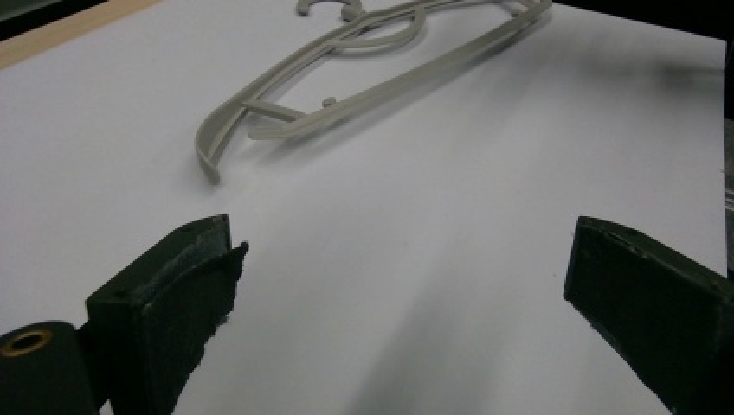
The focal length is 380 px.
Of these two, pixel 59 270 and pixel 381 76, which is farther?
pixel 381 76

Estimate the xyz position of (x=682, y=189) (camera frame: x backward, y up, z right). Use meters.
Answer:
(-0.238, 0.012, 0.202)

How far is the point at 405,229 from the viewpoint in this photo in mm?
212

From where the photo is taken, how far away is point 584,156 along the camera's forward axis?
255 mm

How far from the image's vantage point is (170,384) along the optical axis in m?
0.07

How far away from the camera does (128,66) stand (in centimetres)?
31.0

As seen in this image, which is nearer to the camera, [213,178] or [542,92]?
[213,178]

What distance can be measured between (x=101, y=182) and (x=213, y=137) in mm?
72

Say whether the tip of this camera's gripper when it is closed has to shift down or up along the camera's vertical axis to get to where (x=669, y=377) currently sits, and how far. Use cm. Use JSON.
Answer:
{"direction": "down", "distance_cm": 2.5}

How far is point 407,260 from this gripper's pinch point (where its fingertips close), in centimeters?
8.9

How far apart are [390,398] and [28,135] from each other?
290 mm

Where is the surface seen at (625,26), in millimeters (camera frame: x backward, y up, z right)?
(-372, 181, 258)

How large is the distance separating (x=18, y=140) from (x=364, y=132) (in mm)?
233

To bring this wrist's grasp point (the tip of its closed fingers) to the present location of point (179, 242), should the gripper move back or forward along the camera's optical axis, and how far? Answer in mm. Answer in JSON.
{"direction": "back", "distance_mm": 36}

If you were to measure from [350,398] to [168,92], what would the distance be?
26.0 centimetres

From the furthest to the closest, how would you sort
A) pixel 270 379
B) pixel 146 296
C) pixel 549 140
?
1. pixel 549 140
2. pixel 270 379
3. pixel 146 296

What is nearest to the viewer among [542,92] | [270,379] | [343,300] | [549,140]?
[270,379]

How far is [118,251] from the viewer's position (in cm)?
19.8

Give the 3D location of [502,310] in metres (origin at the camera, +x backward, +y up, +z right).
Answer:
(-0.183, -0.050, 0.066)

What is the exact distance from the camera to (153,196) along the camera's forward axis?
8.76 inches

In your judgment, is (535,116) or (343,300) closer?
(343,300)

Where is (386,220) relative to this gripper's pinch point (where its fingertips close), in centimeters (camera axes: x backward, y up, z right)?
(-10.2, 0.0, 0.2)

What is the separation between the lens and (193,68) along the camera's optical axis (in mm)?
310

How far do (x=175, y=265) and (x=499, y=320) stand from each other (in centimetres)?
15.4

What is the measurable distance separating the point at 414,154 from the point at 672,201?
16.2 centimetres

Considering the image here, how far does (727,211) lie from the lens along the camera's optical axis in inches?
8.94

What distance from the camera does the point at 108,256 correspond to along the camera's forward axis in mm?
196
